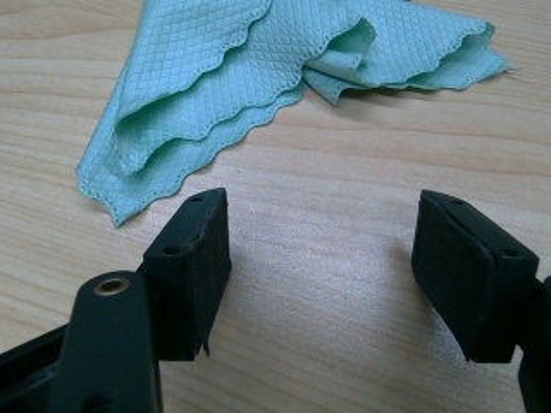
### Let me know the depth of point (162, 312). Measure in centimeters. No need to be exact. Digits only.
7

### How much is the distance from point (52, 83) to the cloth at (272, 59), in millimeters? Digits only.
86

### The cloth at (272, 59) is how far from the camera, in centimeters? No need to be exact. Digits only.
14

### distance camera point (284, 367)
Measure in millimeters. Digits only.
94

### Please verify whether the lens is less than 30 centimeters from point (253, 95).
yes

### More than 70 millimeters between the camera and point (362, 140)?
yes

